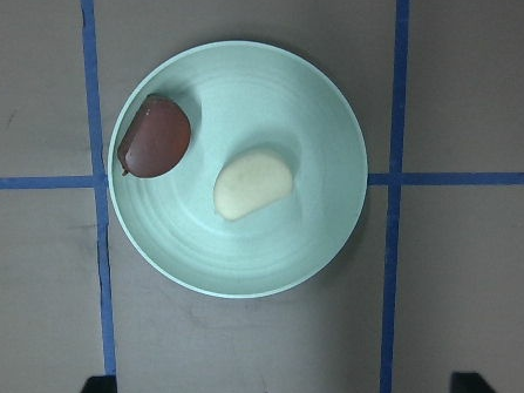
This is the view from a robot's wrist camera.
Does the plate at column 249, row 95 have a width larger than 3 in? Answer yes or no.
Yes.

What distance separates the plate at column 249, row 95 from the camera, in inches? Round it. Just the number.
17

